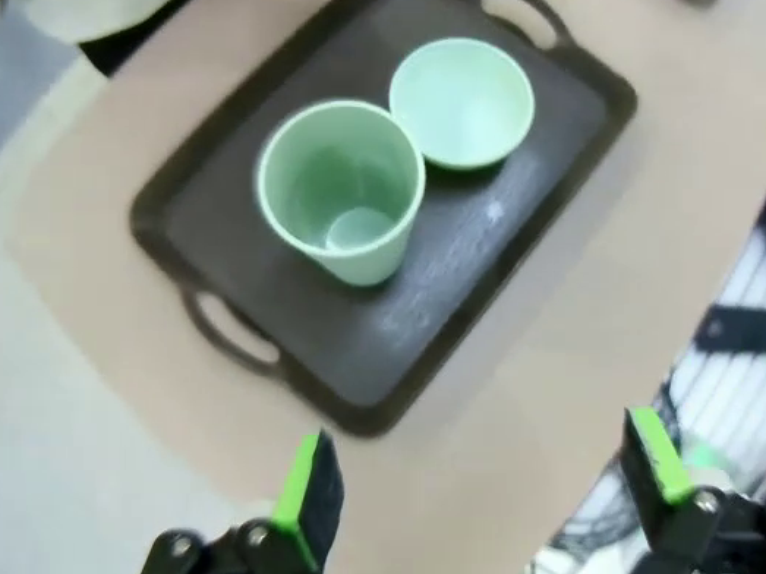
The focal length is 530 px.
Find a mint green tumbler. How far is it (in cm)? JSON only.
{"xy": [341, 192], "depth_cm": 39.1}
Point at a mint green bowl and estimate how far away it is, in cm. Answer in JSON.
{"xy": [462, 103], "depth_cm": 41.2}
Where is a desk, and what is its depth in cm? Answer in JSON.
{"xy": [551, 325], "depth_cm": 42.5}
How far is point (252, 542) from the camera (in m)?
0.087
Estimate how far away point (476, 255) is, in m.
0.431
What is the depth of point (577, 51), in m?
0.466
